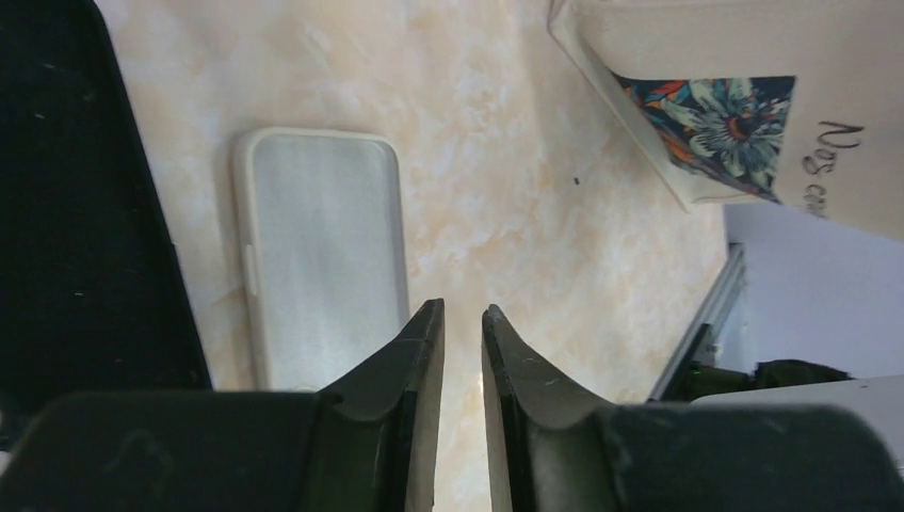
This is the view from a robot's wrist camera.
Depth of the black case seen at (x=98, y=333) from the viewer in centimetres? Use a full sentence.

The distance from the camera to the black case comes out to 14.3 cm.

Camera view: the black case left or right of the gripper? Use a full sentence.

The lateral correction needed for the black case is to the left.

